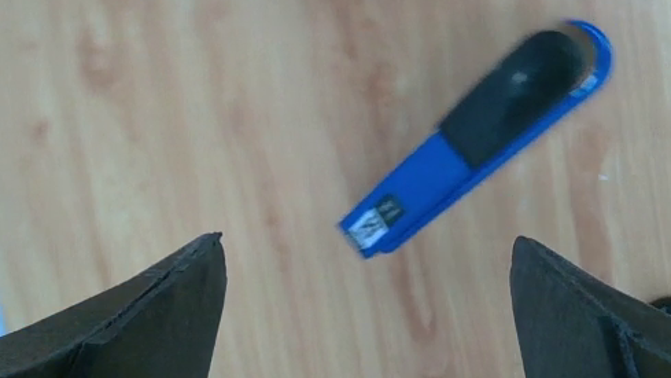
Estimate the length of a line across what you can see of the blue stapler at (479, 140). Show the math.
Actual size: about 3.1 cm
Opposite edges: (453, 107), (499, 166)
Size in pixels = sqrt((499 - 453)^2 + (166 - 107)^2) = 75 px
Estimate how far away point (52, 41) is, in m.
0.393
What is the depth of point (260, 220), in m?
0.354
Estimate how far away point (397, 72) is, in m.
0.309
